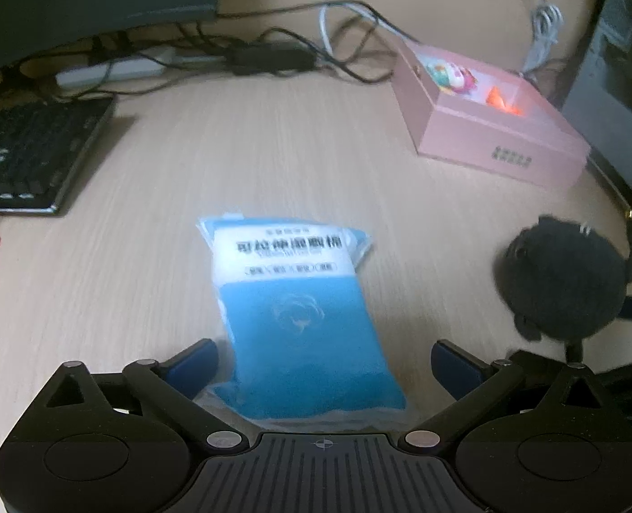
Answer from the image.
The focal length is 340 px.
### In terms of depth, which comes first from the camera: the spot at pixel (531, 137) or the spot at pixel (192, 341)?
The spot at pixel (192, 341)

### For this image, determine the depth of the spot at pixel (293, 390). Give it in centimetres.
11.9 cm

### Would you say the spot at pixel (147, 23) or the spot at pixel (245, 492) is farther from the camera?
The spot at pixel (147, 23)

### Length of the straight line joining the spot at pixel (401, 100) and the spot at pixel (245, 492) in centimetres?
39.9 cm

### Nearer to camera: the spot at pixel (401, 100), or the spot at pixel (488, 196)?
The spot at pixel (488, 196)

